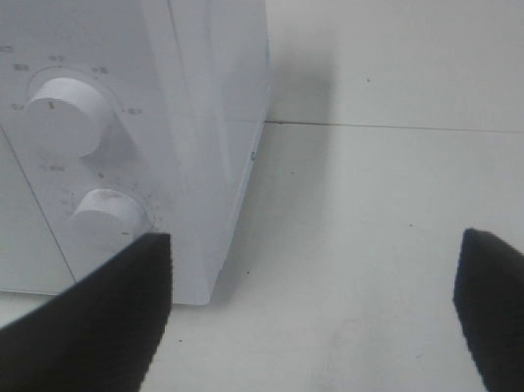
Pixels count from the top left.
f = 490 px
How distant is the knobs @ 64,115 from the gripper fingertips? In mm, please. About 168 millimetres
